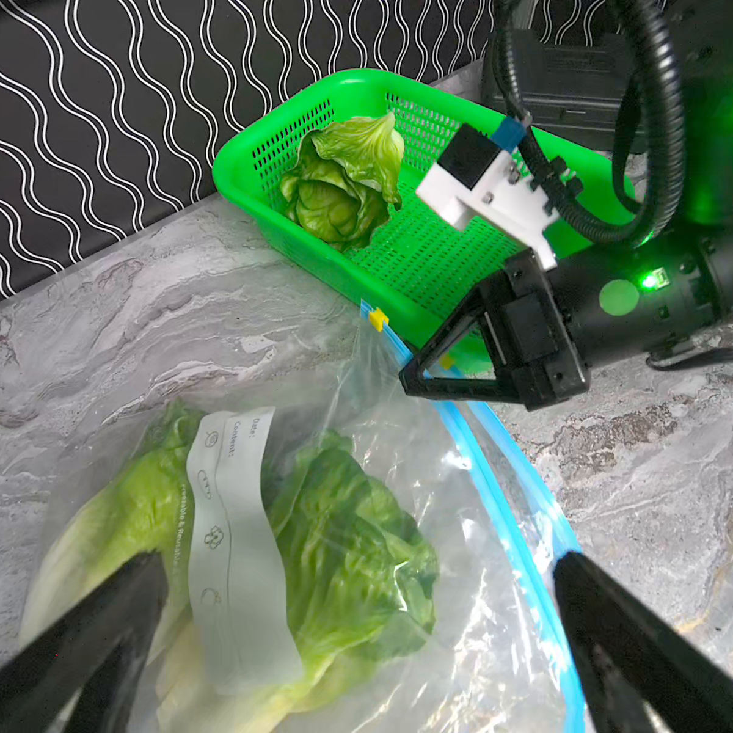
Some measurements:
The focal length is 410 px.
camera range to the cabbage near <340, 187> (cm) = 41
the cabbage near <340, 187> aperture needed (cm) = 12
